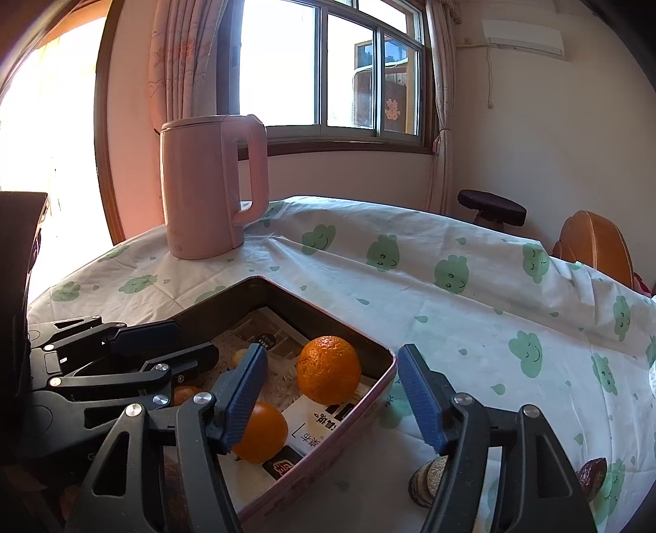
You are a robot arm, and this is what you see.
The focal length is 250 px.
Prompt: To bring the pink kettle into the middle of the view after focusing on the big orange @ column 329, row 369, should I tell the operator to pan right or left?
Response: left

Prompt: If someone pokes the right side of the pink kettle from the camera's perspective, does it slide farther or closer with respect to the big orange @ column 329, row 369?
Response: farther

Prompt: For a close-range photo scan at the same distance, which of the big orange @ column 329, row 369 or the pink kettle would take fewer shots to cover completely?
Response: the big orange

Prompt: Someone mistakenly called the bigger of these two the smaller one. Which did they call smaller, the big orange @ column 329, row 369 or the pink kettle?
Response: the pink kettle

